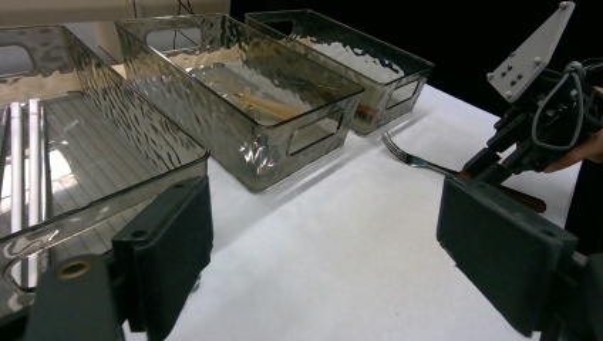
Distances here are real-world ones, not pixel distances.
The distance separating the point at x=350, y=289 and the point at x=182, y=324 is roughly 12 centimetres.
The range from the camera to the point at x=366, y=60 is 52 centimetres.
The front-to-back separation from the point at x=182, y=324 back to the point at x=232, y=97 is 22 centimetres.
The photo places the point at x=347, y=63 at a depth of 55 centimetres.
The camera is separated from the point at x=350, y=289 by 24 centimetres.
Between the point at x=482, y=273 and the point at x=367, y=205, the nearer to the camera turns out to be the point at x=482, y=273.
